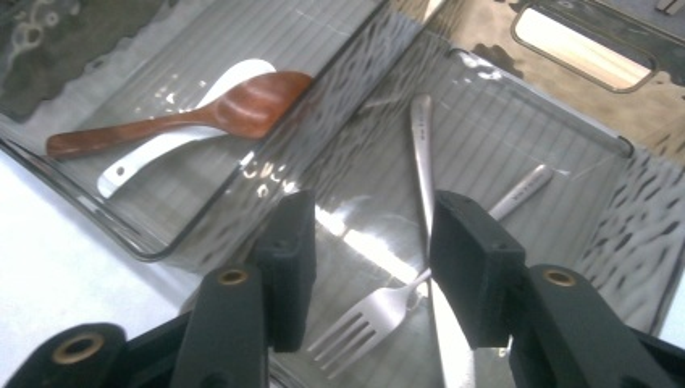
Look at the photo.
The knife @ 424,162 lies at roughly 0.23 m from the camera.
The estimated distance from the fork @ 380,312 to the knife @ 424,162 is 0.10 m.
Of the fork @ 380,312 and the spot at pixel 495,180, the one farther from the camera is the spot at pixel 495,180.
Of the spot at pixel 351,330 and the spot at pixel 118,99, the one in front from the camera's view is the spot at pixel 351,330.
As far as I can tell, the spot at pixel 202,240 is 0.16 m from the camera.
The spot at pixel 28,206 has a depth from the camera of 0.22 m.
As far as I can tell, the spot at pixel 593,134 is 0.25 m from the camera.
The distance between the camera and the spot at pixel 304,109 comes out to 0.17 m.
